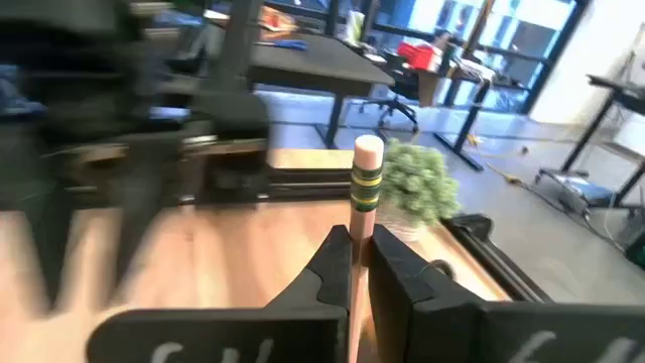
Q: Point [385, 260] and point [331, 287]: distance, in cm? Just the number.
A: 1.9
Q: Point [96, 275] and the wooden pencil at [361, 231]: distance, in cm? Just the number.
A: 37.2
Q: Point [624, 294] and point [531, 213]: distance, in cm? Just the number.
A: 75.7
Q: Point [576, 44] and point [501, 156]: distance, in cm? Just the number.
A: 246.4
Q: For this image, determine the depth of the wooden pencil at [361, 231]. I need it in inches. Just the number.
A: 3.7
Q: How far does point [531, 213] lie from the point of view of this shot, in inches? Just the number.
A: 98.4
